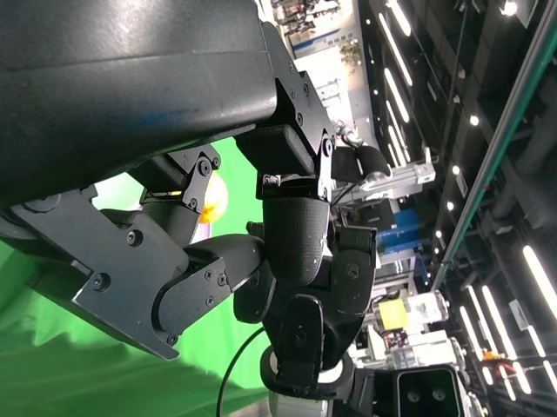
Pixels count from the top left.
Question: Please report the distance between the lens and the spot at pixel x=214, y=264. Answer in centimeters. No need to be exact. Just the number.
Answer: 12

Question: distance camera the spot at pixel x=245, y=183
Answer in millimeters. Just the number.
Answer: 751

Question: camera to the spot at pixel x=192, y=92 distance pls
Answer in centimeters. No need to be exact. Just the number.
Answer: 8

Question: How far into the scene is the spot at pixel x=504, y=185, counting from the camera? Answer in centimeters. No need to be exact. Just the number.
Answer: 470

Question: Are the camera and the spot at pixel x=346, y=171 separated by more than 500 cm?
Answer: Nope

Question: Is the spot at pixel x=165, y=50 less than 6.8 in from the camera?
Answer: Yep

